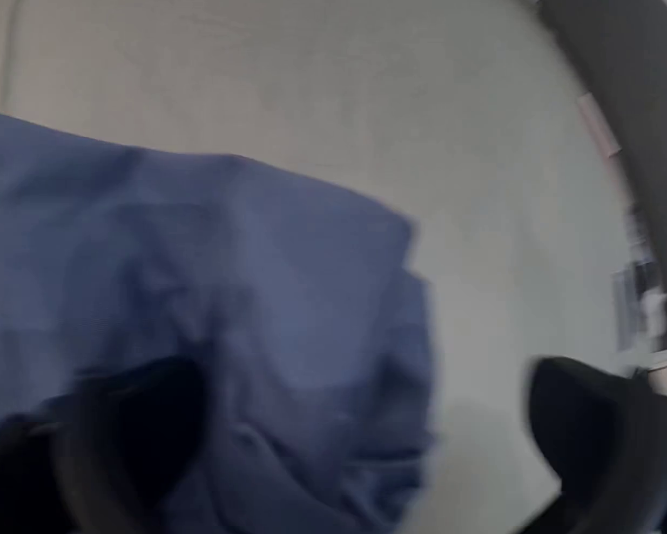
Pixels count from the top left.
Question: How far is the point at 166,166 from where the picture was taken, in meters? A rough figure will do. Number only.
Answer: 0.14

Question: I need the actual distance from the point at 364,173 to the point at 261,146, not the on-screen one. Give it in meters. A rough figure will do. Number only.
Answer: 0.07

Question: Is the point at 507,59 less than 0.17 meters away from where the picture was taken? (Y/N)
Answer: N.

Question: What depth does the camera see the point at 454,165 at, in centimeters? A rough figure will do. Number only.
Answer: 24

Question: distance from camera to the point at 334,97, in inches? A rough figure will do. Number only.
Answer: 8

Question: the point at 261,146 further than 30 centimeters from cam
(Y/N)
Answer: N.

